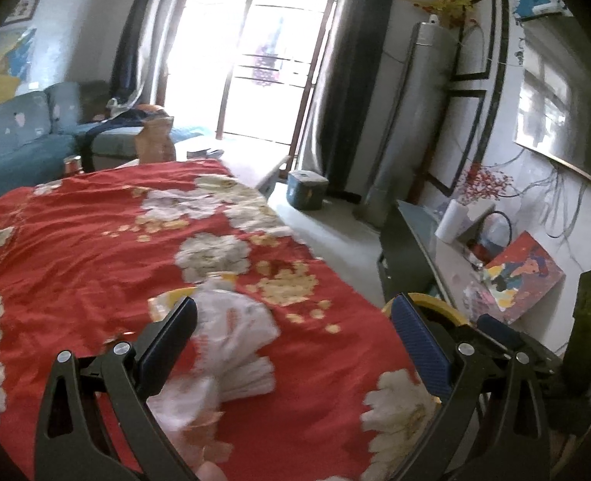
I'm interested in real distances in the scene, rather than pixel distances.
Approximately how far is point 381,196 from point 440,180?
497 mm

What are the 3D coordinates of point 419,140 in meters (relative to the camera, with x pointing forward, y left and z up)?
(1.496, -0.931, 0.741)

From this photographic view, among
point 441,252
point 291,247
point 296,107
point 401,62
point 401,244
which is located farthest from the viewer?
point 296,107

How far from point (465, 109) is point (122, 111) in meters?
2.91

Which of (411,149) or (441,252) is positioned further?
(411,149)

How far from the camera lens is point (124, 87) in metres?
1.51

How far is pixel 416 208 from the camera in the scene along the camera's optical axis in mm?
1239

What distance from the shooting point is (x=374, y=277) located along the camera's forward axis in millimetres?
1342

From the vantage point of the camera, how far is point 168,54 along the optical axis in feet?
5.44

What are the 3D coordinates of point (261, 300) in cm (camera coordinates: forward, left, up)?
(28.3, 4.2, -7.4)

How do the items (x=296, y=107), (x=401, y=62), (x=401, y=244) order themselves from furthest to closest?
1. (x=296, y=107)
2. (x=401, y=62)
3. (x=401, y=244)

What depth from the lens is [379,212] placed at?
71.90 inches

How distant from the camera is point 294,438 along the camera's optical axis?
0.507 ft

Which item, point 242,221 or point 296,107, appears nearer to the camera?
point 242,221

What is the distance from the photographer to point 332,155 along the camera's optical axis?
185.5cm

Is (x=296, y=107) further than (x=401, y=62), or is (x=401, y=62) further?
(x=296, y=107)

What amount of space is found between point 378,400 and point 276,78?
2430mm

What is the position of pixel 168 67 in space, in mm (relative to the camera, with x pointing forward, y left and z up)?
(1756, 1352, 1828)

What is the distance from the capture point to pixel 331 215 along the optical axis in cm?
190.2

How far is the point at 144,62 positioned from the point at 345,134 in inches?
84.66

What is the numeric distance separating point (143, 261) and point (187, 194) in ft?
0.76

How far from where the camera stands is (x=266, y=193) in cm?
138.3

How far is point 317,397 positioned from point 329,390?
1.6 cm
